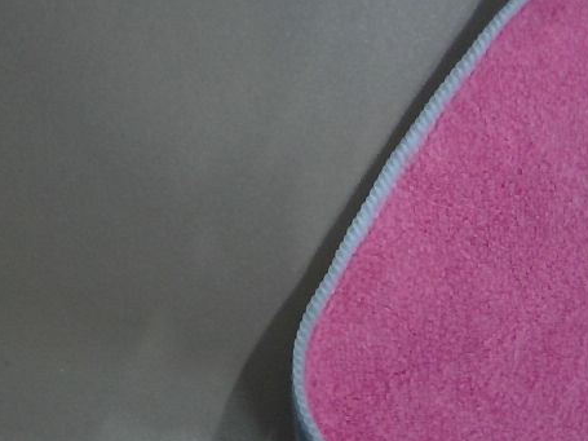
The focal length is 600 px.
Question: Which has the larger distance to the camera, the surface at (x=412, y=234) or the surface at (x=60, y=203)?
Answer: the surface at (x=412, y=234)

Question: Distance of the surface at (x=332, y=155) from the lens?
Answer: approximately 17.9 centimeters

Question: i need the depth for the surface at (x=540, y=123)
Answer: approximately 20.2 centimeters

Question: At what distance from the camera does the surface at (x=195, y=100) appear?
Answer: approximately 16.4 centimeters

Question: Given the surface at (x=60, y=437) and the surface at (x=489, y=185), return the one closer to the camera.
Answer: the surface at (x=60, y=437)

Question: Tell me the distance between the surface at (x=332, y=155) and the surface at (x=60, y=203).
Answer: approximately 7.8 centimeters

